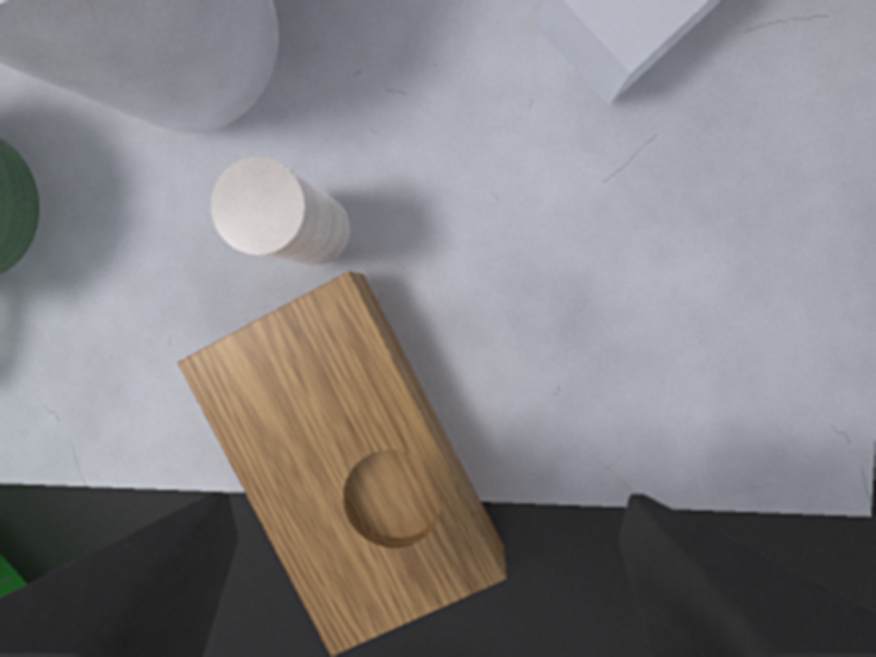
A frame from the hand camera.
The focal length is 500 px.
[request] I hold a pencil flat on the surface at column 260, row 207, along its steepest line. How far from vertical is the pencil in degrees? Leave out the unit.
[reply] 90
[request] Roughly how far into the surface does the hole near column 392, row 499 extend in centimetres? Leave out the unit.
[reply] 0.8
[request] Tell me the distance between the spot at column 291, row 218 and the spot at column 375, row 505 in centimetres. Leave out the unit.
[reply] 11.4
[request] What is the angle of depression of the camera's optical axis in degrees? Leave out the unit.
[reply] 84
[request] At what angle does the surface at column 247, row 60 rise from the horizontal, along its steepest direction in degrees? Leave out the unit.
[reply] 86
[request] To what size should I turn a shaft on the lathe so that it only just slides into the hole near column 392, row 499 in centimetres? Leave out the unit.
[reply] 3.8
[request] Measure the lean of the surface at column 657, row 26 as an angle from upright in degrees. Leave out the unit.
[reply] 90
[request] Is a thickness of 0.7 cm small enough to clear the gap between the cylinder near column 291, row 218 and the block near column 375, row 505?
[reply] yes
